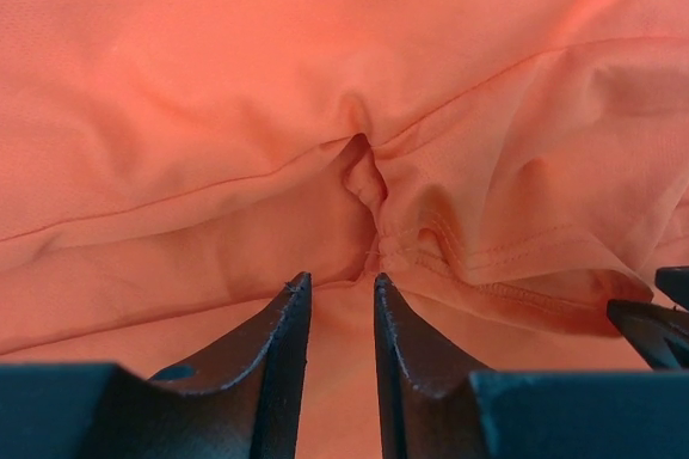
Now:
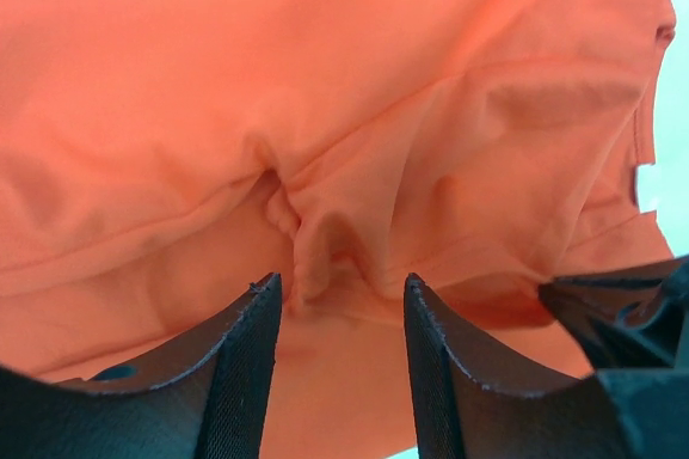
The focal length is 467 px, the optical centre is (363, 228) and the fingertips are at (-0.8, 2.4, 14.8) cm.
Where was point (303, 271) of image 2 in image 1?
[392, 245]
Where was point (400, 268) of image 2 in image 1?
[484, 253]
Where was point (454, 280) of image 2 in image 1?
[542, 270]
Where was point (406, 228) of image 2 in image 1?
[495, 211]
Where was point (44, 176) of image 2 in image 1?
[126, 123]
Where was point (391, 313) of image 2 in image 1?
[464, 300]
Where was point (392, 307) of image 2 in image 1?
[467, 294]
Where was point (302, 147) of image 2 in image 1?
[398, 113]
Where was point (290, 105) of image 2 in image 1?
[387, 67]
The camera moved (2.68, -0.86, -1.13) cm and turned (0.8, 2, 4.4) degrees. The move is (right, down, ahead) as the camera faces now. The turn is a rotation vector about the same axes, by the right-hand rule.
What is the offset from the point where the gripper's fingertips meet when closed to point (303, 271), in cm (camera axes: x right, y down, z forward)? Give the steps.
In image 1: (392, 245)
Lens distortion: small
Corrected for the turn = (392, 245) rotated by (-0.8, -2, -4.4) degrees = (377, 250)
Disparity in x = 377 − 303 = 74 px
Pixels from centre = 377 − 363 = 14 px
Depth = (focal length × move right − pixels from centre × move ahead) ÷ disparity = (467 × 2.68 − 14 × (-1.13)) ÷ 74 = (1251.56 − (-15.82)) ÷ 74 = 1267.38 ÷ 74 = 17.1 cm
Right of the camera = (x − centre x) × depth ÷ focal length = (303 − 363) × 17.1 ÷ 467 = -2.2 cm
Down from the camera = (y − centre y) × depth ÷ focal length = (271 − 228) × 17.1 ÷ 467 = 1.6 cm
Offset = (right, down, depth) − fingertips = (-2.2, 1.6, 17.1) − (-0.8, 2.4, 14.8) = (-1.4, -0.8, 2.3) cm
If I closed now, would that point be between the fingertips? no
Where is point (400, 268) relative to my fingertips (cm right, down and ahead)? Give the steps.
In image 1: (484, 253)
Lens distortion: small
Corrected for the turn = (484, 253) rotated by (-0.8, -2, -4.4) degrees = (469, 251)
Disparity in x = 469 − 400 = 69 px
Pixels from centre = 469 − 363 = 106 px
Depth = (focal length × move right − pixels from centre × move ahead) ÷ disparity = (467 × 2.68 − 106 × (-1.13)) ÷ 69 = (1251.56 − (-119.78)) ÷ 69 = 1371.34 ÷ 69 = 19.9 cm
Right of the camera = (x − centre x) × depth ÷ focal length = (400 − 363) × 19.9 ÷ 467 = 1.6 cm
Down from the camera = (y − centre y) × depth ÷ focal length = (268 − 228) × 19.9 ÷ 467 = 1.7 cm
Offset = (right, down, depth) − fingertips = (1.6, 1.7, 19.9) − (-0.8, 2.4, 14.8) = (2.4, -0.7, 5.1) cm
If I closed now, would that point be between the fingertips? no
